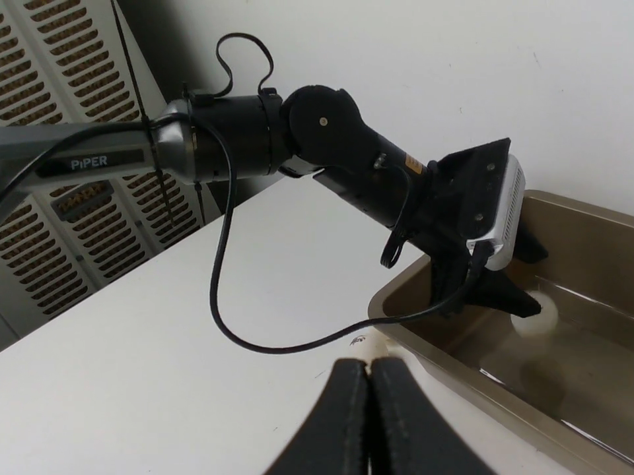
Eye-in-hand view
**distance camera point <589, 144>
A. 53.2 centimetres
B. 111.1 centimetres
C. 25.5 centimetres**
A. 53.2 centimetres

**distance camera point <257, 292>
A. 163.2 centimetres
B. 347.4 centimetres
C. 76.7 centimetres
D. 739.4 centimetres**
C. 76.7 centimetres

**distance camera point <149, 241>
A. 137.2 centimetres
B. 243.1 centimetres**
A. 137.2 centimetres

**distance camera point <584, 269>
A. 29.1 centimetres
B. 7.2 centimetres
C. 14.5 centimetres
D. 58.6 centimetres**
D. 58.6 centimetres

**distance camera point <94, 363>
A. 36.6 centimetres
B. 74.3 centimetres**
B. 74.3 centimetres

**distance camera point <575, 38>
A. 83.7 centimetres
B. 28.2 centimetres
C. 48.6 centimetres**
C. 48.6 centimetres

